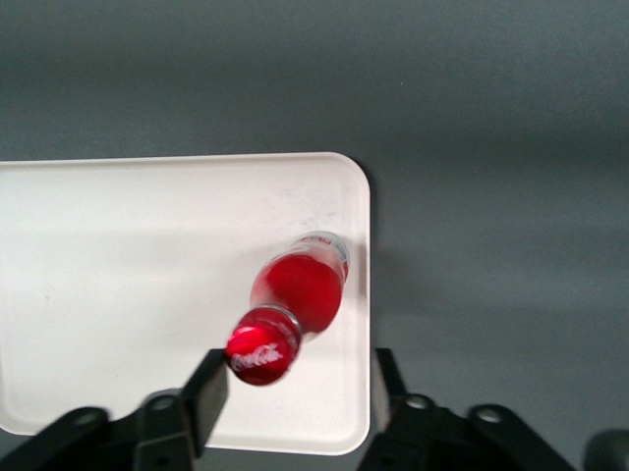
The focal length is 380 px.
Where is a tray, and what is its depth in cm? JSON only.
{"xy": [132, 257], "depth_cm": 34.4}
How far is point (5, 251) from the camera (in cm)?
35.6
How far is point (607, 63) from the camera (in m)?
0.286
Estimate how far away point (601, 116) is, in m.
0.291
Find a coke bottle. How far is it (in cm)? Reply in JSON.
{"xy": [298, 287], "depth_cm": 19.4}
